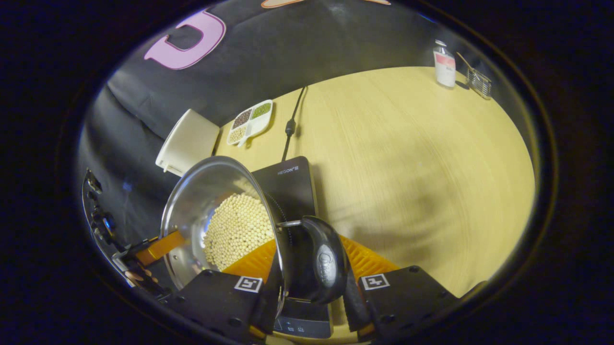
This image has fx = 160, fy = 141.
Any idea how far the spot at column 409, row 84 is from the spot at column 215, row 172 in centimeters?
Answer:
Close to 49.2 centimetres.
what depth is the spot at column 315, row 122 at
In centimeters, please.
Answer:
The camera is 31.6 centimetres from the spot at column 315, row 122.
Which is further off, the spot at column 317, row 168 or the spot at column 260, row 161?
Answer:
The spot at column 260, row 161 is the farther one.
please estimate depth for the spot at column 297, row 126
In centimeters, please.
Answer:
Looks like 33.1 centimetres.
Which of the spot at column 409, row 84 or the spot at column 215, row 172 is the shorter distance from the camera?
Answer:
The spot at column 215, row 172 is the nearer one.
